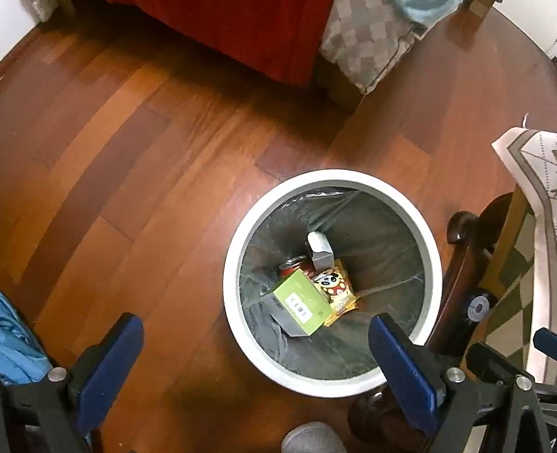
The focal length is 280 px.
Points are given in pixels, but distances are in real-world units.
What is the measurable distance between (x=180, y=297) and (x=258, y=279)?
0.21 metres

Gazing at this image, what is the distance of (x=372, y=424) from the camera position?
0.43m

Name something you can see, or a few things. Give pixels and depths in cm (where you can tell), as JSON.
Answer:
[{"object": "green box", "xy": [300, 301], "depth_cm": 38.7}, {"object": "grey slipper", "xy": [314, 450], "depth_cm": 39.3}, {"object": "grey-white carton", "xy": [319, 249], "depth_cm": 39.7}, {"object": "red can", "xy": [293, 267]}, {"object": "yellow panda snack bag", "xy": [337, 290], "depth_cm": 43.0}, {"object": "round white trash bin", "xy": [332, 178], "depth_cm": 30.4}]

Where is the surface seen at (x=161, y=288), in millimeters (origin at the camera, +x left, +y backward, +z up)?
(231, -515, -124)

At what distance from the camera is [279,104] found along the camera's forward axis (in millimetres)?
645

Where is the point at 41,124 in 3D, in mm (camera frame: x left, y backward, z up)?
(722, -593, 328)

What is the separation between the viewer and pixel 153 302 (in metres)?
0.51

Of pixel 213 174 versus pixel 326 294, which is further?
pixel 213 174

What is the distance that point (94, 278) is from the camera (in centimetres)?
50.4

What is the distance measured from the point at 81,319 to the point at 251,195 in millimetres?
470

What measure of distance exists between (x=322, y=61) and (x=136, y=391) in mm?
787

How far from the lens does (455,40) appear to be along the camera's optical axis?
842 millimetres

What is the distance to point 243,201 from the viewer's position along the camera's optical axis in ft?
1.88

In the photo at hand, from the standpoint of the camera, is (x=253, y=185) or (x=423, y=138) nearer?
(x=253, y=185)

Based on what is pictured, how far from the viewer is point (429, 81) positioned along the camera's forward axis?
727 millimetres

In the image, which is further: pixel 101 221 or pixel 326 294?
pixel 101 221

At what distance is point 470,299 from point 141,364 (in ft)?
2.28

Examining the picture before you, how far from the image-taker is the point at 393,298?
0.35 meters
